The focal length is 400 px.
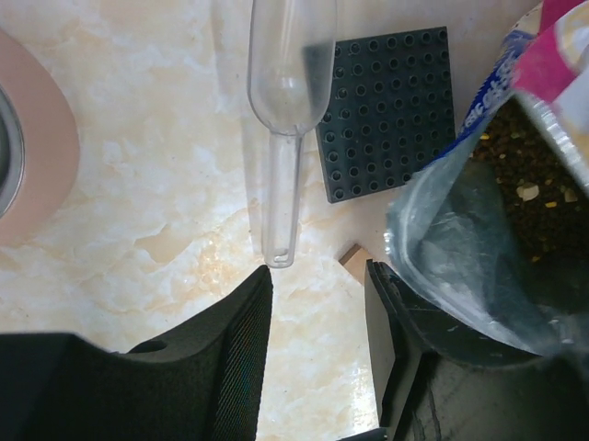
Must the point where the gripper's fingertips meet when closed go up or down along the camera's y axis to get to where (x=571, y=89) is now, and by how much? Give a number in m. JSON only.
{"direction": "up", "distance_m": 0.084}

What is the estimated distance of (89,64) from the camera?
283 millimetres

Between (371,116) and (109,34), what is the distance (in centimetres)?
20.2

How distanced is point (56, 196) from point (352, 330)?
0.900 feet

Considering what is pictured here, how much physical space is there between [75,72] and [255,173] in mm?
142

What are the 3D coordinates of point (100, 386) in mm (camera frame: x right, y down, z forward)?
(-17, 15, 37)

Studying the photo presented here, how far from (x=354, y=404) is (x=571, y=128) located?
1.114 ft

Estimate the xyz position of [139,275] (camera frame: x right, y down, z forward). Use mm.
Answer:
(-123, 44, 327)

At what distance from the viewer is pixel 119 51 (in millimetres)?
285

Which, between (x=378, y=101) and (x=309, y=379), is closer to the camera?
(x=378, y=101)

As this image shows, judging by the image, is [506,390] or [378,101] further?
[378,101]

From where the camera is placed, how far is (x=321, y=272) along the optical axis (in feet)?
1.196

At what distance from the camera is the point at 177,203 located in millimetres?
319

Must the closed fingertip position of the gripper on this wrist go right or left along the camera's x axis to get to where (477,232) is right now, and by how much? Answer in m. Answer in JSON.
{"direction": "right", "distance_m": 0.124}

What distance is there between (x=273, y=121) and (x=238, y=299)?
23.3cm

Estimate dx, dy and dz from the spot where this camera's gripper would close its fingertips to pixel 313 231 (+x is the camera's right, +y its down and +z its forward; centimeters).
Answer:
(0.6, -0.9, 20.4)

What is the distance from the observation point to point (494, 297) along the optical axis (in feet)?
0.846

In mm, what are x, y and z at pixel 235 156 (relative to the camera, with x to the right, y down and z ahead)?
(-47, -51, 321)

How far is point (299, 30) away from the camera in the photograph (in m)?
0.308

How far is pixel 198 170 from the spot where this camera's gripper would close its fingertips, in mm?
197

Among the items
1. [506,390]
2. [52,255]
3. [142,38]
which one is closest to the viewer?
[506,390]

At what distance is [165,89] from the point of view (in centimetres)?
29.7

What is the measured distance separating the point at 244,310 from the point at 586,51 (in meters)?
0.209

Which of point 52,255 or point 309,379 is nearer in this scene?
point 52,255

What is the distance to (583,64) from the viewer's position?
185 mm

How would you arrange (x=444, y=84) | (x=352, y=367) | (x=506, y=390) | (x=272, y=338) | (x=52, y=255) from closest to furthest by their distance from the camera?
(x=506, y=390), (x=52, y=255), (x=444, y=84), (x=272, y=338), (x=352, y=367)

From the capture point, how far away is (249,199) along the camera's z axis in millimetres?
332
